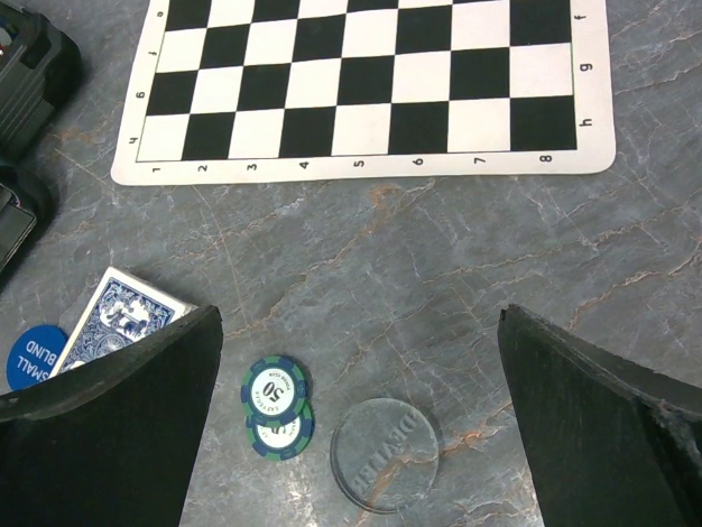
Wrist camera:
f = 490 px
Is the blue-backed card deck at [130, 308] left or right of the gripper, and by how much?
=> Left: 14.2 centimeters
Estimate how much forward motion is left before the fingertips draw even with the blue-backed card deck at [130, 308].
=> About 8.2 centimeters
